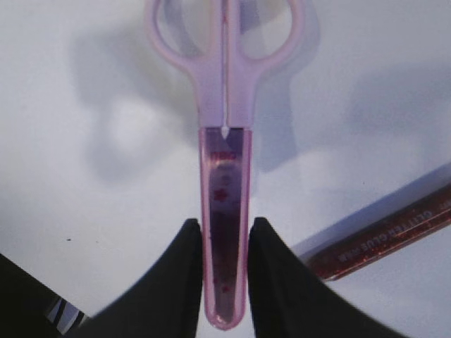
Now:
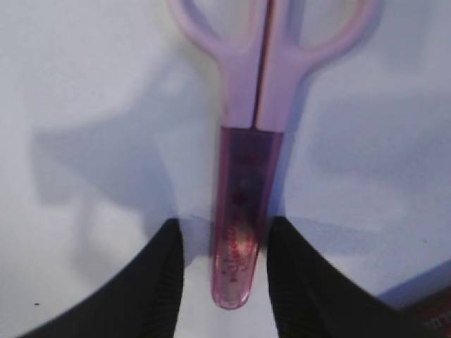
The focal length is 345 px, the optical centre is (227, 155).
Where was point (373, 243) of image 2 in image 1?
[325, 186]
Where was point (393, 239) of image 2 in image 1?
[340, 182]
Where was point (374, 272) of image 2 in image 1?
[327, 208]
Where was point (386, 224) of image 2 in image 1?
[334, 171]
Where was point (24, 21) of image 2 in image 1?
[54, 18]
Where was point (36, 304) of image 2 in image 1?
[67, 239]
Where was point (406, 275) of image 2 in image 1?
[351, 210]
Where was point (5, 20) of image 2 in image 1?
[39, 18]
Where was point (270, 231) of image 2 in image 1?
on the gripper
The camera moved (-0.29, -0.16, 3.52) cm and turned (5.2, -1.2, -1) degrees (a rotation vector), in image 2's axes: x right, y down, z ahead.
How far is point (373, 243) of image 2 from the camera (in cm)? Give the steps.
In image 1: (325, 186)
Lens distortion: small
Without the rotation = (325, 186) rotated by (-5.2, 1.2, 1) degrees = (333, 220)
Parallax in x = 333 - 373 = -40 px
Pixels from centre = 333 - 227 = 106 px
Depth = (focal length * move right - pixels from centre * move ahead) / parallax = (345 * (-0.29) - 106 * 3.52) / (-40) = (-100.05 - 373.12) / (-40) = -473.17 / (-40) = 11.8 cm
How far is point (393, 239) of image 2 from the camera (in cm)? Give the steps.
In image 1: (340, 182)
Lens distortion: small
Without the rotation = (340, 182) rotated by (-5.2, 1.2, 1) degrees = (349, 216)
Parallax in x = 349 - 393 = -44 px
Pixels from centre = 349 - 227 = 122 px
Depth = (focal length * move right - pixels from centre * move ahead) / parallax = (345 * (-0.29) - 122 * 3.52) / (-44) = (-100.05 - 429.44) / (-44) = -529.49 / (-44) = 12.0 cm
